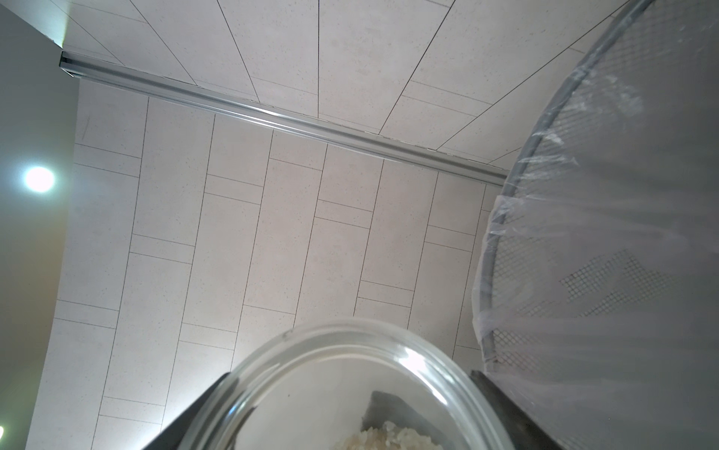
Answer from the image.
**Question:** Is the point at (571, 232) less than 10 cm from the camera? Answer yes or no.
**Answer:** no

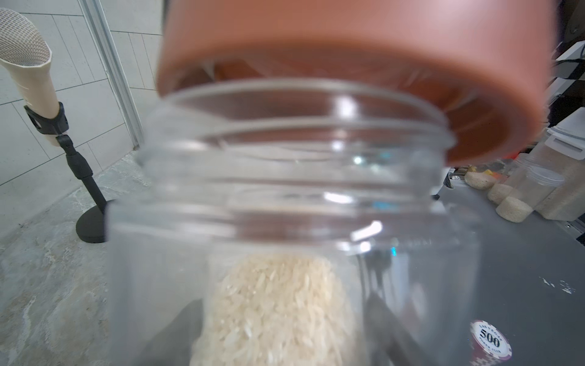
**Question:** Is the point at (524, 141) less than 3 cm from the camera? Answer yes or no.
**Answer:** no

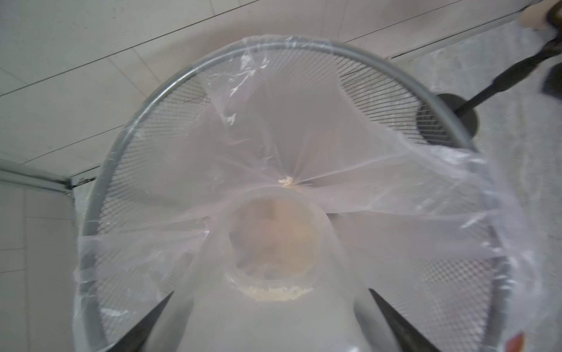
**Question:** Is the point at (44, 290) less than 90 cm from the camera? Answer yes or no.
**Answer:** yes

